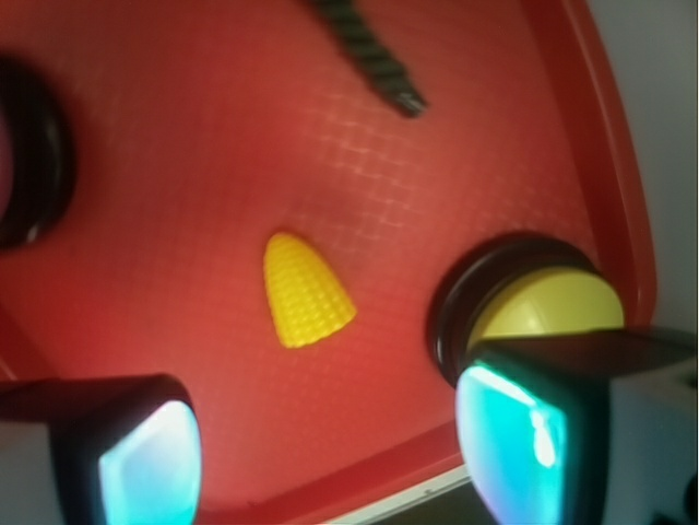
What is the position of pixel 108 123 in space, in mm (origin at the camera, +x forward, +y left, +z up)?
(131, 85, 55)

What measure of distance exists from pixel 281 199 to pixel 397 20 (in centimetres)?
8.2

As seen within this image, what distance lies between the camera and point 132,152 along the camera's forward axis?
13.6 centimetres

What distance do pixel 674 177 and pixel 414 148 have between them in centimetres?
12.8

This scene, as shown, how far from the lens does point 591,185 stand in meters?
0.158

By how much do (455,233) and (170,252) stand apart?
0.124m

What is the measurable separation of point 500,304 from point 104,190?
0.165 meters

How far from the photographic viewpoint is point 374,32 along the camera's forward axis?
13.1 centimetres

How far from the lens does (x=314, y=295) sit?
13.5 centimetres

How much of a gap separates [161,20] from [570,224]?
0.193m

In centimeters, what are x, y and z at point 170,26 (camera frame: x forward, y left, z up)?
(12.4, 5.9, 8.8)

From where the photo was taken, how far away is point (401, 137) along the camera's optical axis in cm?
14.6

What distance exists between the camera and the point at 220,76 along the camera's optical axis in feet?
0.432

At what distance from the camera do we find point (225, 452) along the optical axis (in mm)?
183

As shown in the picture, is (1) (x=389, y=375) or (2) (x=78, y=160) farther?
(1) (x=389, y=375)

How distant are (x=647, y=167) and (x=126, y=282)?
0.784 ft

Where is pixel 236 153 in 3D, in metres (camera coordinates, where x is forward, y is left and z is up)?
(0.141, 0.038, 0.045)

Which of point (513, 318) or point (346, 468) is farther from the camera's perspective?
point (346, 468)

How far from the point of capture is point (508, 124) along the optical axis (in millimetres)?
149

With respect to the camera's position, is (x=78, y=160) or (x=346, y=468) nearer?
(x=78, y=160)

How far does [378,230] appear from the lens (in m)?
0.156
